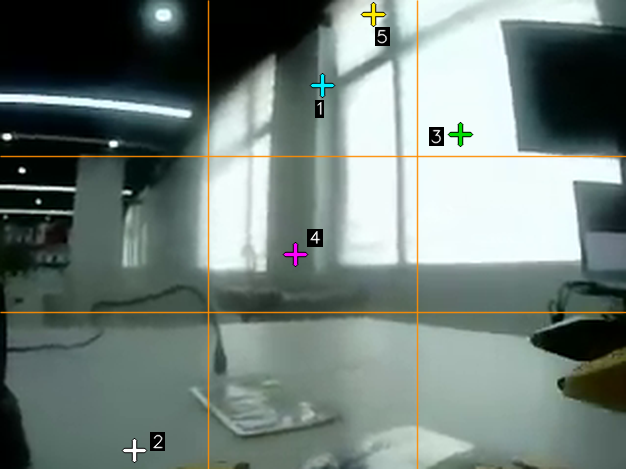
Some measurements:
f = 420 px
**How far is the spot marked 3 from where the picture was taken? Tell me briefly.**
Looks like 5.6 ft.

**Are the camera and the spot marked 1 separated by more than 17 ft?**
no

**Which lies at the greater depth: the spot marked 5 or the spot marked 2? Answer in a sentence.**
The more distant is the spot marked 5.

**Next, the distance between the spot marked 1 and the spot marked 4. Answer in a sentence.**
The distance is about 3.7 ft.

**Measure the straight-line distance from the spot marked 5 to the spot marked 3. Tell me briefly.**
approx 3.5 ft

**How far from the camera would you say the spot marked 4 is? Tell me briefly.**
Somewhere near 8.8 ft.

